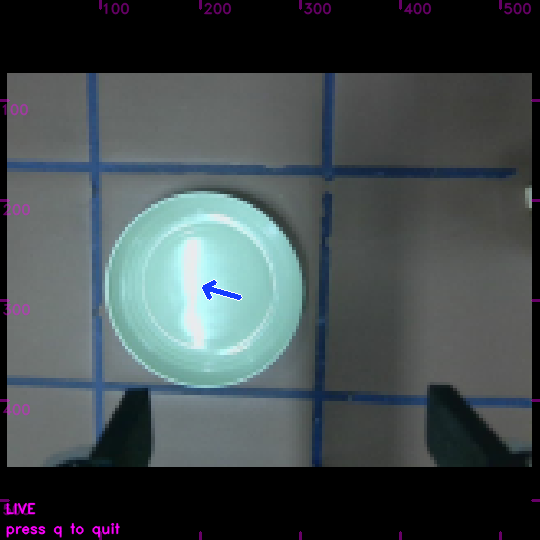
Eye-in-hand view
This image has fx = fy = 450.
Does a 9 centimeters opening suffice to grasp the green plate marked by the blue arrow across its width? No.
